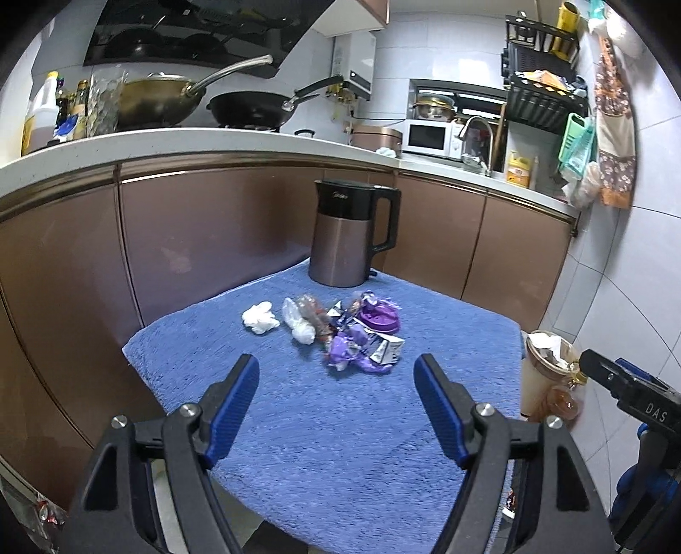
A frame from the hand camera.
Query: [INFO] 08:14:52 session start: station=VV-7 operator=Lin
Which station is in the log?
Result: The station in the log is VV-7.
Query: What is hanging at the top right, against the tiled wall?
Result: A floral-patterned cloth, likely an apron.
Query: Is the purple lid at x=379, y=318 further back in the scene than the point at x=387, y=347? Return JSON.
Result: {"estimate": true}
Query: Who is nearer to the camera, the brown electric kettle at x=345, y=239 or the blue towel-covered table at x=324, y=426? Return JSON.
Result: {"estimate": "blue towel-covered table"}
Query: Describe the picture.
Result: A two-fingered gripper reaches over a blue cloth-covered table with a kettle and crumpled wrappers, in a kitchen with brown cabinets.
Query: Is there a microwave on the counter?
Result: Yes, a white one.
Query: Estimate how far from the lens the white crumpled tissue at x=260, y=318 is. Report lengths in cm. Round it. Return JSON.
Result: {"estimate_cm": 42}
